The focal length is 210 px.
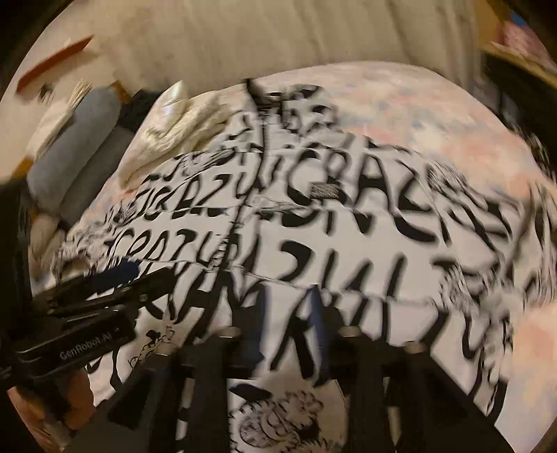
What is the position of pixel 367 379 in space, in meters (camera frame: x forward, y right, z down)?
(0.051, 0.027, 0.045)

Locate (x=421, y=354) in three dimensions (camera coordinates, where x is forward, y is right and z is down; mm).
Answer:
(57, 51, 44)

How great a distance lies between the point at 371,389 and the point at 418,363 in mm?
21

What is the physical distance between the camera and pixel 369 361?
59 mm

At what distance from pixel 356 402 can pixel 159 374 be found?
0.06 meters

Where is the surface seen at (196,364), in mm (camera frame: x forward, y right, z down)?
(59, -29, 44)

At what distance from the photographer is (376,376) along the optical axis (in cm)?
5.2

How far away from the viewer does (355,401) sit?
4.4 cm

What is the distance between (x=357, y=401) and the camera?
43 millimetres

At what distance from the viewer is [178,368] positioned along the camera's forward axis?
0.199 ft

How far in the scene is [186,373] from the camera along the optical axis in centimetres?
6.1

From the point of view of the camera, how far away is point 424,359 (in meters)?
0.05

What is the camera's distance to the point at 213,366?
5.9 cm

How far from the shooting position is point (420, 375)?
0.154 ft
